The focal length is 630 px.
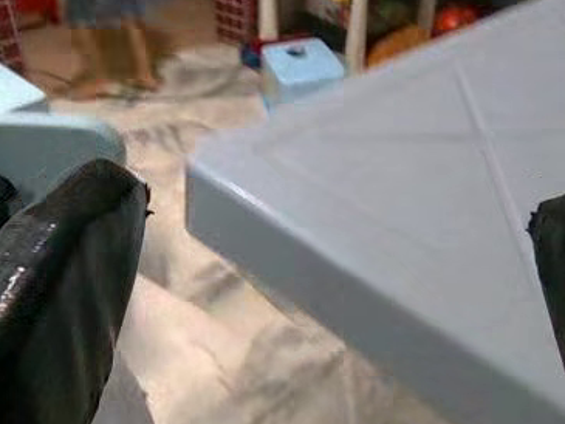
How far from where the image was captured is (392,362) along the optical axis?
247mm

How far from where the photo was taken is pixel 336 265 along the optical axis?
256 mm

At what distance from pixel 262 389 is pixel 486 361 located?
0.98 metres

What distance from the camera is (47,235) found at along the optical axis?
72 mm

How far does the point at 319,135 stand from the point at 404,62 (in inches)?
4.72

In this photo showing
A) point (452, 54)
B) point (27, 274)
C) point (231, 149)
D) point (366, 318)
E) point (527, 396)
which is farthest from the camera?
point (452, 54)

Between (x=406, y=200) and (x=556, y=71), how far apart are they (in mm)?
205

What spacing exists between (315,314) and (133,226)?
0.623 ft

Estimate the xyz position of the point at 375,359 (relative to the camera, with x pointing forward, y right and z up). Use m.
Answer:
(0.254, 0.037, -0.059)

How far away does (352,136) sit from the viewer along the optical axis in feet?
1.10

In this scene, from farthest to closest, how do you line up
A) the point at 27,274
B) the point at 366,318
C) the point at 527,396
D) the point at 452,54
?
the point at 452,54 → the point at 366,318 → the point at 527,396 → the point at 27,274

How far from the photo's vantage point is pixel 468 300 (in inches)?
9.37

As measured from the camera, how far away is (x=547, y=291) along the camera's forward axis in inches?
3.92

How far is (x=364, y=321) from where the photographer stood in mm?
251

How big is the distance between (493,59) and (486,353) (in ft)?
0.90

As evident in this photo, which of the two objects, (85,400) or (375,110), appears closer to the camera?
(85,400)

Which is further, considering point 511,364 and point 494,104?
point 494,104

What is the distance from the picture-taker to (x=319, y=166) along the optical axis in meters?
0.31

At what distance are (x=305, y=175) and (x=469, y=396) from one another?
5.00 inches

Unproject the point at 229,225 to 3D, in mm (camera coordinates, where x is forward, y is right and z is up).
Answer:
(297, -25, -6)

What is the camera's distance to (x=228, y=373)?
3.881 ft

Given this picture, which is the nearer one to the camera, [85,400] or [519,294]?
[85,400]

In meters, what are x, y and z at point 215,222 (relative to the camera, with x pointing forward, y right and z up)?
(0.305, -0.032, -0.005)
